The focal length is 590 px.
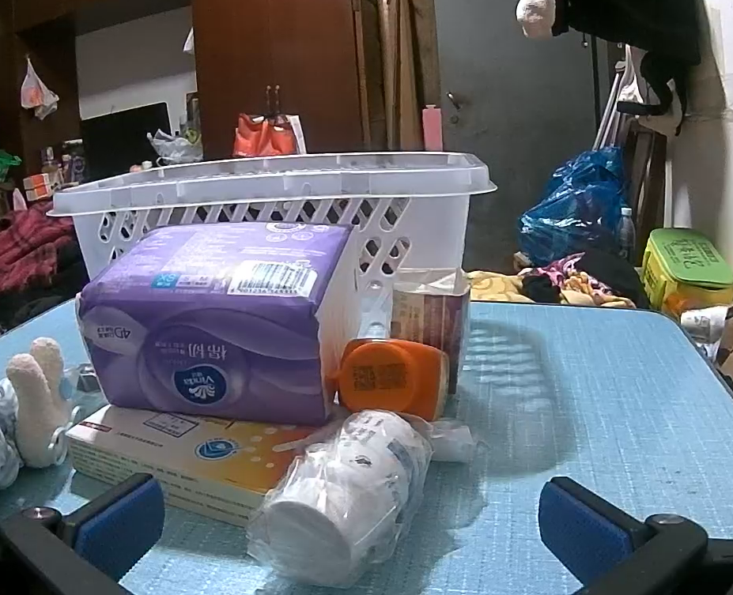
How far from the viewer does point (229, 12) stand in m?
2.49

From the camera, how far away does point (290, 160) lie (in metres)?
0.50

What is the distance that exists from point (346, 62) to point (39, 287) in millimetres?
1734

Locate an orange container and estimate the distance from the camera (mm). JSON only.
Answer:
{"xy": [388, 378], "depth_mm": 250}

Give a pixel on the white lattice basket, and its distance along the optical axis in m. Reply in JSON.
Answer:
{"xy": [281, 192], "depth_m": 0.320}

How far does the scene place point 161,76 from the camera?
3100mm

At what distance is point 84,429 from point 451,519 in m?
0.18

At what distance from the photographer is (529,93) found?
2.65 metres

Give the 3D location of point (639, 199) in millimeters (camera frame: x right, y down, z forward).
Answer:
(824, -308, 1642)

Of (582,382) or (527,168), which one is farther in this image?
(527,168)

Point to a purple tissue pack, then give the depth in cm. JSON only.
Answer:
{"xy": [218, 326], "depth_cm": 24.7}

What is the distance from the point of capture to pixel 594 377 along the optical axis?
36.0 centimetres

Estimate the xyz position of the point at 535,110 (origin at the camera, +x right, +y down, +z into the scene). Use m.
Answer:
(0.812, -0.911, 2.673)

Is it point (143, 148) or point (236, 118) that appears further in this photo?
point (143, 148)

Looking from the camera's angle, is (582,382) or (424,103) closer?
(582,382)

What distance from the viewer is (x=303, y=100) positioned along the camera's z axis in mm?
2556

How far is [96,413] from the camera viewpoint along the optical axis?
27.6 cm

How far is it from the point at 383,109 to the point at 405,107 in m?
0.12

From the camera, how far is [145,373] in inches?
10.44

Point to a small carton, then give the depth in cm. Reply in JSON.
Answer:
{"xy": [432, 307], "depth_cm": 31.8}

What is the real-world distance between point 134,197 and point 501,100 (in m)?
2.64

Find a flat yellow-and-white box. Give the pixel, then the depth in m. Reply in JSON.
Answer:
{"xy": [194, 452], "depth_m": 0.248}
